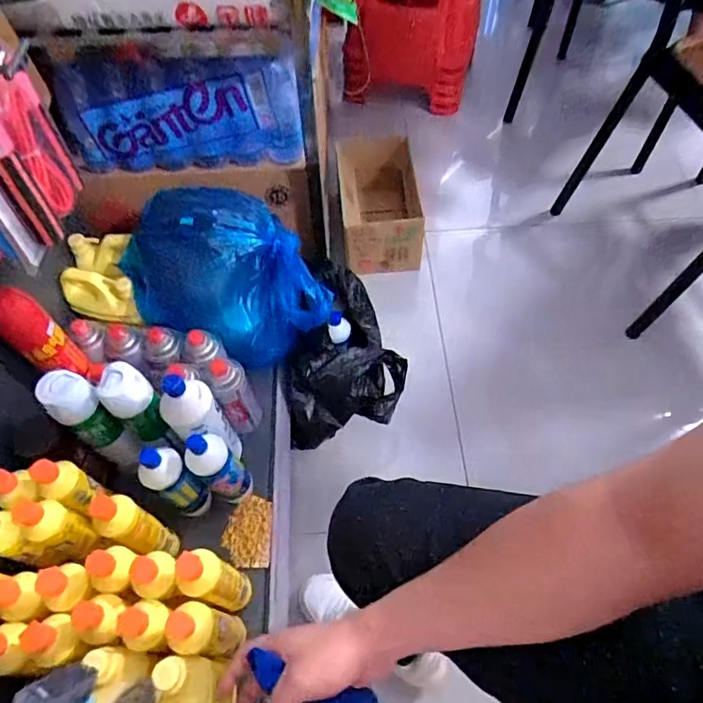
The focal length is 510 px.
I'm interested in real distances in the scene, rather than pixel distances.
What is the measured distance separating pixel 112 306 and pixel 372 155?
0.827 m

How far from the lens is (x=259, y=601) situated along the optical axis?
0.766 metres

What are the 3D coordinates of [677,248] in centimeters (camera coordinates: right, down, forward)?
(93.9, -29.6, 145.7)

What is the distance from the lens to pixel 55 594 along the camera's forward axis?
1.934 feet

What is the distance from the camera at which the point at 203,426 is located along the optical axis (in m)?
0.727

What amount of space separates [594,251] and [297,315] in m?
1.056

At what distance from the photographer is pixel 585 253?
145.0 cm

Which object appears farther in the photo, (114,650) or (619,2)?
(619,2)

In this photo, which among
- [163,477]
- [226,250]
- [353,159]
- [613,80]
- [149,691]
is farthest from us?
[613,80]

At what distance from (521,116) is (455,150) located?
29.6 centimetres

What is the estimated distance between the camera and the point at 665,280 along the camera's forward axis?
1.479 m

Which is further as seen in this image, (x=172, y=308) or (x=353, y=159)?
(x=353, y=159)

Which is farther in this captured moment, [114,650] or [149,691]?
[114,650]

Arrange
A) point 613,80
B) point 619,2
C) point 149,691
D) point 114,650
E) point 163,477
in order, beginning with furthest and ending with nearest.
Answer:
point 613,80 → point 619,2 → point 163,477 → point 114,650 → point 149,691

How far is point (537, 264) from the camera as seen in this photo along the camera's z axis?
145.0 centimetres

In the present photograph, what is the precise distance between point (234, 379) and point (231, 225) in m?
0.239

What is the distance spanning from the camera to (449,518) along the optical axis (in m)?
0.502

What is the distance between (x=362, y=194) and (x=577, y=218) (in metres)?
0.610

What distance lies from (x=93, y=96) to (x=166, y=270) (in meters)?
0.316

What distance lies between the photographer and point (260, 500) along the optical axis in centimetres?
84.9

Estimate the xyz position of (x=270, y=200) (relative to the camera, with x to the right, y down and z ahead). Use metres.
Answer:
(-0.161, -0.300, 1.009)

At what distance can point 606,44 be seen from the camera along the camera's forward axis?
1.953 meters

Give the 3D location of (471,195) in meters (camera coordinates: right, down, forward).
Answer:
(0.371, -0.484, 1.571)
